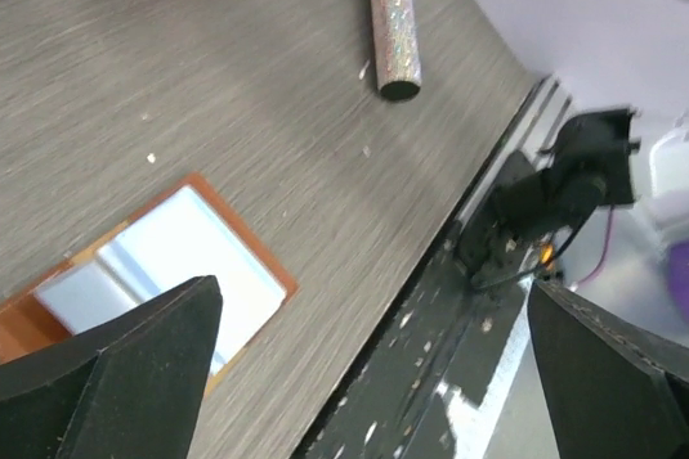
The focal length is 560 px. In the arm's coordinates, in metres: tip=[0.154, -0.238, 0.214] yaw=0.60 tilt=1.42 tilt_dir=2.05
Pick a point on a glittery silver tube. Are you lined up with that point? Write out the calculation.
Glittery silver tube: pixel (396, 75)
Going straight down, the gripper lands at: (127, 405)
Gap right in the picture ≈ 0.157 m
Gap up in the picture ≈ 0.299 m
Picture right, in the arm's axes = (cos(yaw), sin(yaw)) = (cos(0.60), sin(0.60)) = (0.825, 0.565)
Picture up, in the arm's axes = (-sin(yaw), cos(yaw)) = (-0.565, 0.825)
Move = gap right · picture right + gap up · picture up = 0.157 · (0.825, 0.565) + 0.299 · (-0.565, 0.825) = (-0.039, 0.335) m
Target = tip + move = (0.154, -0.238) + (-0.039, 0.335) = (0.115, 0.097) m
Distance to move = √((-0.039)² + 0.335²) = 0.337 m
Lined up (within 0.02 m)? 0.337 ≥ 0.02, so no
